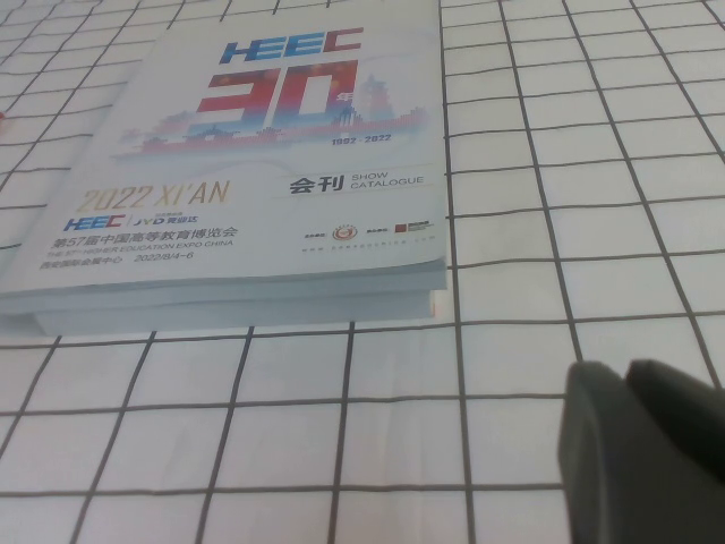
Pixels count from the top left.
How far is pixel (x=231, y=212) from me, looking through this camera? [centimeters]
Estimated at 38.2 cm.

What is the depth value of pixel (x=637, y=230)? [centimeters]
It's 33.4 cm away.

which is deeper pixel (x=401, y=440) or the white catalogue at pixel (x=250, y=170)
The white catalogue at pixel (x=250, y=170) is further away.

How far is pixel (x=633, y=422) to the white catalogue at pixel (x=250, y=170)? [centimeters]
Around 34.6 cm, point to point.

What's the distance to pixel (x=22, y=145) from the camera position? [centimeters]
Its depth is about 55.2 cm.

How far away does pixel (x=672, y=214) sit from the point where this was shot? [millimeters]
Looks like 336 mm.

